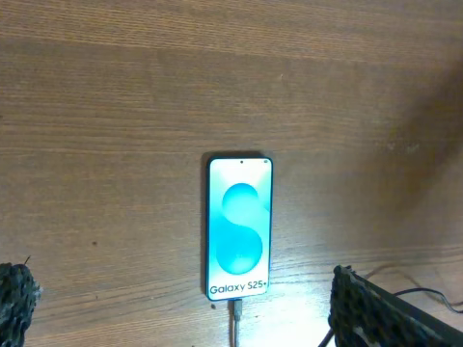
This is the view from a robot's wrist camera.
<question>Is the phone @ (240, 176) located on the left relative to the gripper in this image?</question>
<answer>Nope</answer>
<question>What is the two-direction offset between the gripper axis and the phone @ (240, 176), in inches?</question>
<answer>It's 2.2 in to the right and 3.1 in down in the gripper's frame.</answer>
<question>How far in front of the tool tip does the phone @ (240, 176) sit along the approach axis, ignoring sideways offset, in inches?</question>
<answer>9.1 in along the approach axis.</answer>
